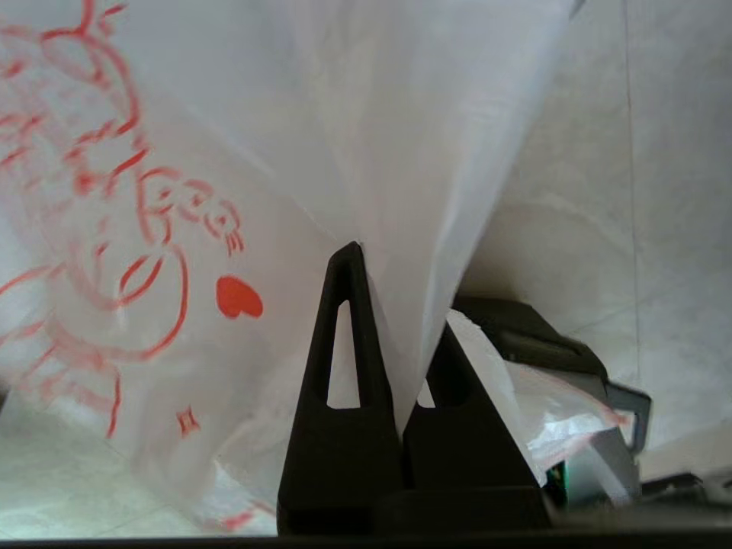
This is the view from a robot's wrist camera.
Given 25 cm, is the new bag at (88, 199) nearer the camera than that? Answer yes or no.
No
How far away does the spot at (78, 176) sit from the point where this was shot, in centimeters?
52.9 cm
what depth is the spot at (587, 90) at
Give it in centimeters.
64.3 cm
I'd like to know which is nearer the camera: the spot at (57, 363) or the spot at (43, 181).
The spot at (43, 181)
